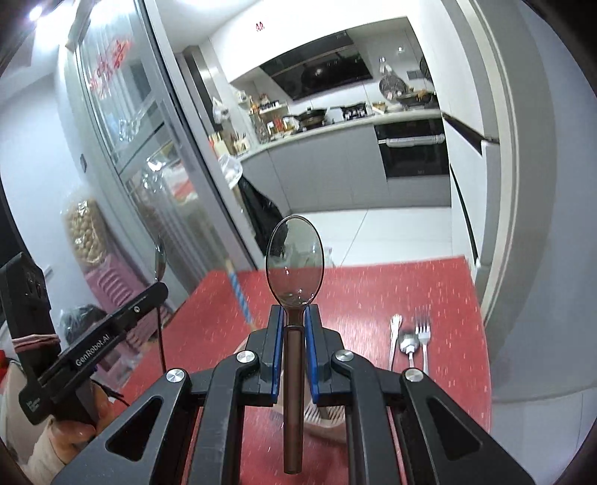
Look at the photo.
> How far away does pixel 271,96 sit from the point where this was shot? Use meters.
2.058
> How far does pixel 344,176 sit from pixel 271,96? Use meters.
1.281
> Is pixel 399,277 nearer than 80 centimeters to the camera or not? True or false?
true
